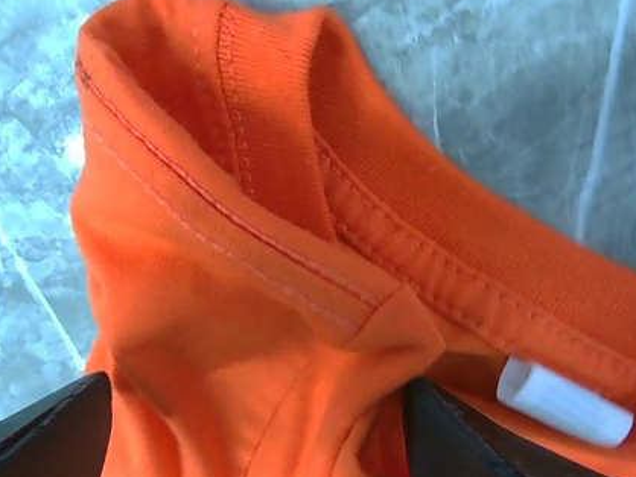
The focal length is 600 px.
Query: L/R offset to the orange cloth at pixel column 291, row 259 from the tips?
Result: My estimate is 8 mm right.
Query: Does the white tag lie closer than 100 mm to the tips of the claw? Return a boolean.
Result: true
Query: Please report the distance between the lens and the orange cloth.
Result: Its depth is about 116 mm.
